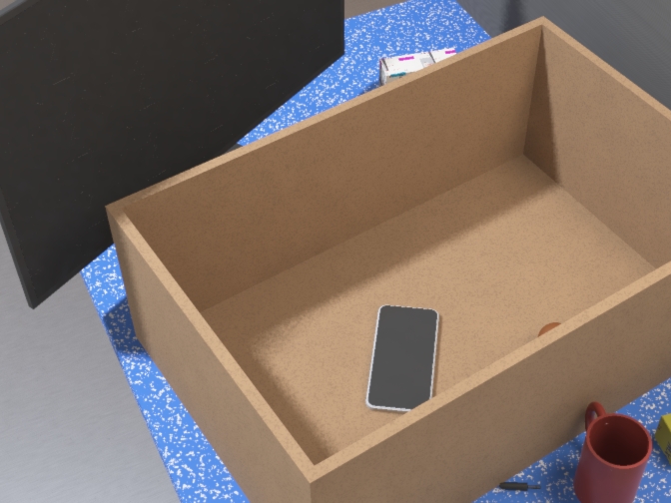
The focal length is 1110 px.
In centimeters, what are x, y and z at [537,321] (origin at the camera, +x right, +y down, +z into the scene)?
(24.3, 8.5, 132.6)

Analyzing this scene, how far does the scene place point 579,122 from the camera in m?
1.39

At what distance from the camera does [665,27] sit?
4.305ft

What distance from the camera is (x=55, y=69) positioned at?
43.98 inches

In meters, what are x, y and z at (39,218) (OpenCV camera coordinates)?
(-0.319, -0.036, 1.199)

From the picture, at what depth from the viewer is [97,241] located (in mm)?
1300

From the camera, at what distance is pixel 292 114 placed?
159.7 centimetres

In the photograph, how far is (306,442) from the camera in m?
1.22

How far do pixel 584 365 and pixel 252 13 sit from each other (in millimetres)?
588

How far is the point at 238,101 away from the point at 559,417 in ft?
1.87

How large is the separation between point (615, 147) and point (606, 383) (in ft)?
1.07

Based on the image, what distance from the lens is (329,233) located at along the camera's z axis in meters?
1.39

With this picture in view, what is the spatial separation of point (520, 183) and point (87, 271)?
22.90 inches

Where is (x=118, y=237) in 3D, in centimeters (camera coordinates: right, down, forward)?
(-22.9, -1.5, 117.2)

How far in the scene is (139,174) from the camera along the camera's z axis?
1.31 m

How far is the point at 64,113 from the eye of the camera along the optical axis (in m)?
1.16
